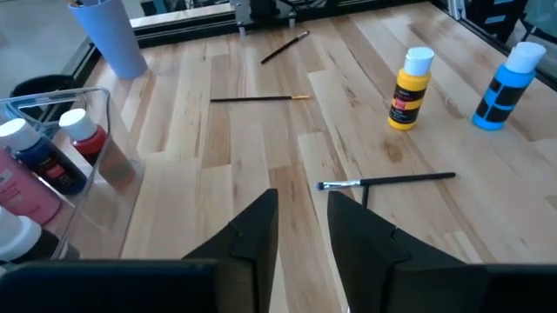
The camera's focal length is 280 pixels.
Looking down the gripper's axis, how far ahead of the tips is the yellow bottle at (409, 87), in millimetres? 229 millimetres
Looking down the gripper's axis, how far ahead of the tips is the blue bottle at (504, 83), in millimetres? 218 millimetres
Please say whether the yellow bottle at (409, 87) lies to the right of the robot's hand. Yep
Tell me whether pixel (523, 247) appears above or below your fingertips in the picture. Below
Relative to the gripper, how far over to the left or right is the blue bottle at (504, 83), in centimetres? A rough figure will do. Right 23 centimetres
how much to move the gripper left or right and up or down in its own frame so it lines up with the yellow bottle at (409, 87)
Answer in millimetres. Right 135 millimetres / up 23 millimetres
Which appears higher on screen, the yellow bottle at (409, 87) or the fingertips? The yellow bottle at (409, 87)
